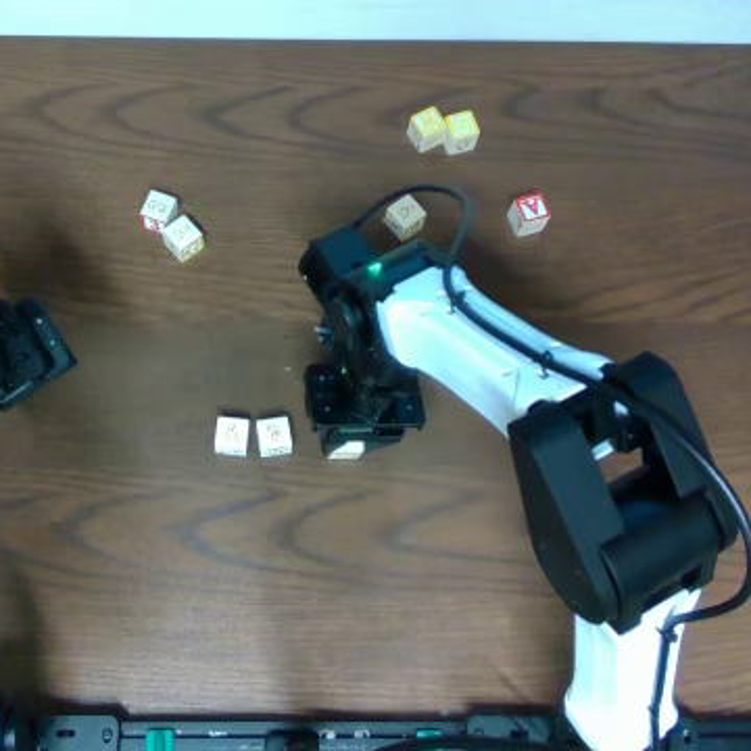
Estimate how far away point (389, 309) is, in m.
0.651
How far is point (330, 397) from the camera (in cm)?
83.6
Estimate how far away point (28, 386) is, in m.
0.705
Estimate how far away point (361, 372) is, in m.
0.777
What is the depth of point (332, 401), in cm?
83.4
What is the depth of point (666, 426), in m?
0.507
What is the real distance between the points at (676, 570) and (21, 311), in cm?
48.7
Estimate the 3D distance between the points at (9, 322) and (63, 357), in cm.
4.7
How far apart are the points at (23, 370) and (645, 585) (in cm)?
43.8
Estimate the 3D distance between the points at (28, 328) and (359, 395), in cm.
27.6
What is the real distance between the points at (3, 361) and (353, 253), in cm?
28.6
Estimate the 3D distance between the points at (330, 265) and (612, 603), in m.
0.355
